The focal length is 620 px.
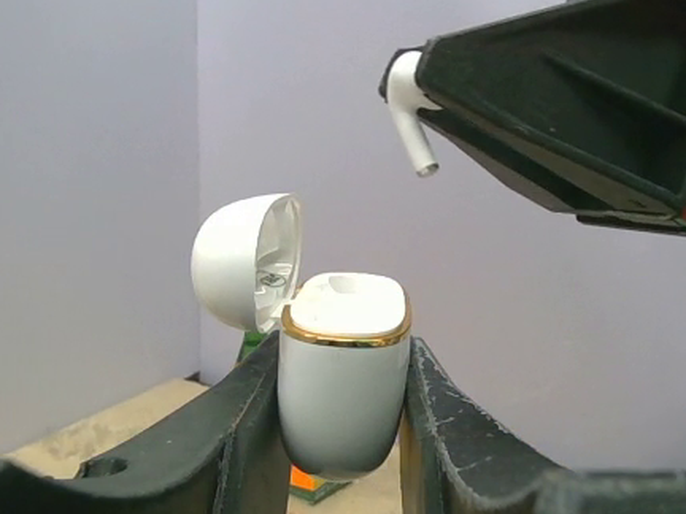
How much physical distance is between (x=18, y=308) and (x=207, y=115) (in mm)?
384

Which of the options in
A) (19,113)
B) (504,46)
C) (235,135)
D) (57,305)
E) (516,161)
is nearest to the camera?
(504,46)

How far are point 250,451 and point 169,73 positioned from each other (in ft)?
2.917

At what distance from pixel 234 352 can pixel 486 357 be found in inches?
16.64

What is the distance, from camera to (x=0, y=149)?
0.706 meters

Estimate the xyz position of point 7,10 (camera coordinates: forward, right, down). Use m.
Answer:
(0.690, -0.365, -0.269)

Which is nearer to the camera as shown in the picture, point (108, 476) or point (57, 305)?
point (108, 476)

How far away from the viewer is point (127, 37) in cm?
82.8

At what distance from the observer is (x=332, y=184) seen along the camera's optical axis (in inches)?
33.56

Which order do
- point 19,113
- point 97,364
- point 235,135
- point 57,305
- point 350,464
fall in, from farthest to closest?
1. point 235,135
2. point 97,364
3. point 57,305
4. point 19,113
5. point 350,464

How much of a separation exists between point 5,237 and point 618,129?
2.381 ft

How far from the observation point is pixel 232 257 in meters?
0.119

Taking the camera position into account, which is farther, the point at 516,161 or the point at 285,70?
the point at 285,70

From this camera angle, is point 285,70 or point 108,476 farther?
point 285,70

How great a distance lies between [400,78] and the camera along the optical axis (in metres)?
0.159

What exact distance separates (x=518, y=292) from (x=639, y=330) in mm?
142

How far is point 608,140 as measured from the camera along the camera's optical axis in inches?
6.39

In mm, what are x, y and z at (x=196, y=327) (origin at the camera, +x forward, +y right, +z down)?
(1018, -236, 114)

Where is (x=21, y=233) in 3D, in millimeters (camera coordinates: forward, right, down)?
(740, -373, -27)

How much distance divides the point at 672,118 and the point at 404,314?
0.342ft

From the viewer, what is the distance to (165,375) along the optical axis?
0.975 m

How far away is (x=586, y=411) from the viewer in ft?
2.350

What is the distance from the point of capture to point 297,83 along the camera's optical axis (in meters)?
0.855
